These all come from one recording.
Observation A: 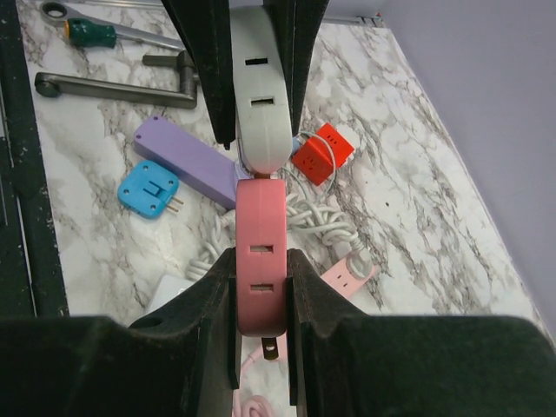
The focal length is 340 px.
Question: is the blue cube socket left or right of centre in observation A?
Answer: Left.

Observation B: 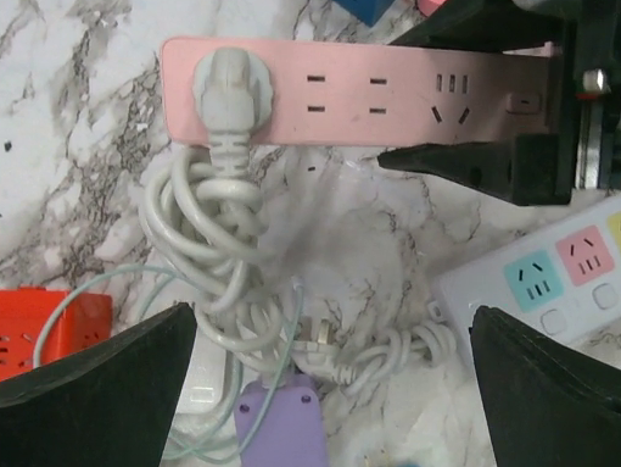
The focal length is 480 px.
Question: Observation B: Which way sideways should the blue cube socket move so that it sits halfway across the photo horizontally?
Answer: Left.

